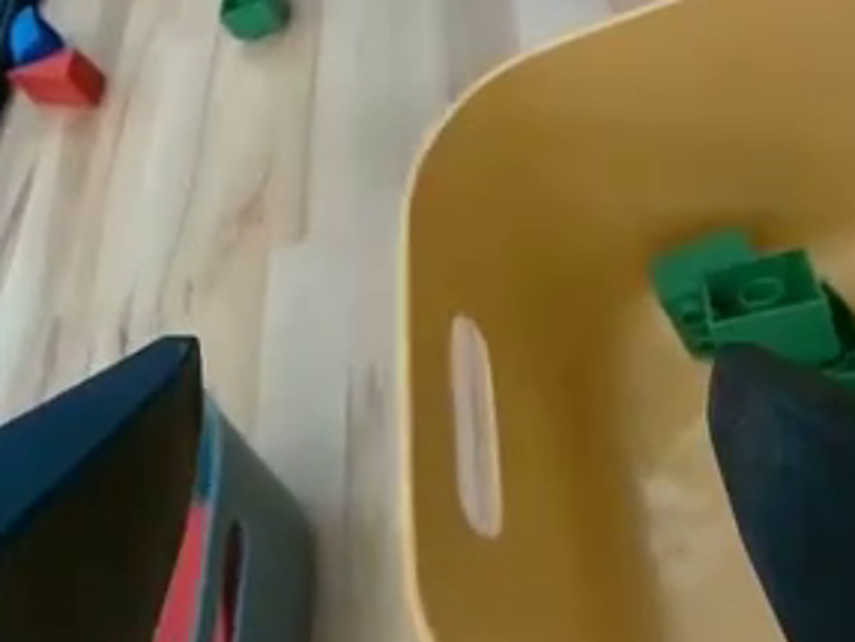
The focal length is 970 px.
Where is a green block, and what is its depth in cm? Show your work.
Pixel: (769, 309)
Edges: (711, 326), (825, 303)
Apparent size = √((825 - 711)² + (326 - 303)²) = 116 px
Real size ≈ 3.1 cm
Depth = focal length × real size / apparent size = 970 × 3.1 / 116 = 25.9 cm
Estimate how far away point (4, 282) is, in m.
0.542
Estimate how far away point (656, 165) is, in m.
0.303
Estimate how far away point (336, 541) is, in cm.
35.5
